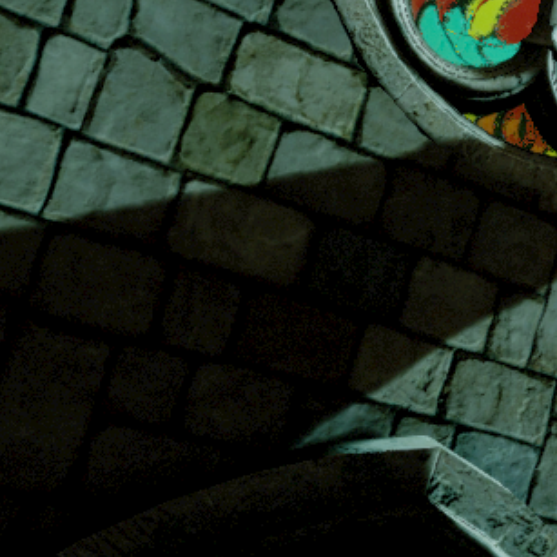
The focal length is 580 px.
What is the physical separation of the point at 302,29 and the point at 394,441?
202cm

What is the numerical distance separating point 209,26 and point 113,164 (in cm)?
75

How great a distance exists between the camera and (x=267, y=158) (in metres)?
2.74

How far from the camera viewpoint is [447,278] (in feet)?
9.37

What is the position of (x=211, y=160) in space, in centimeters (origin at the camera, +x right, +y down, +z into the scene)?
(-28, -54, 271)

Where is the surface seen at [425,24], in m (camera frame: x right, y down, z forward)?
(2.30, -3.93, 8.70)

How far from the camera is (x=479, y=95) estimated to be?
289 centimetres

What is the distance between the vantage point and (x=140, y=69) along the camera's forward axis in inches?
105

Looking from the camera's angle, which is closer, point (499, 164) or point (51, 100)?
point (51, 100)

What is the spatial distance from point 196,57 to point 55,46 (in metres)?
0.57

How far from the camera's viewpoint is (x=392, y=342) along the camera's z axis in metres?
2.85

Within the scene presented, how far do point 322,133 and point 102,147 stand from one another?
97cm

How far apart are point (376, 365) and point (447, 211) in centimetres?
85

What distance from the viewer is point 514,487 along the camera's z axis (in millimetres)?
2959

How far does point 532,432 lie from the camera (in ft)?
9.65

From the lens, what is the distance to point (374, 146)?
277 cm

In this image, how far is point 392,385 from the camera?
286cm

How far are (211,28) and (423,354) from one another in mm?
1835

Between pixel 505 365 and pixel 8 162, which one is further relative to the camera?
pixel 505 365

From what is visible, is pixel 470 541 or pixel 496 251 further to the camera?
pixel 496 251

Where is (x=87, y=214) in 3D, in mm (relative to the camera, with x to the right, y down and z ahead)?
(-801, -277, 2680)
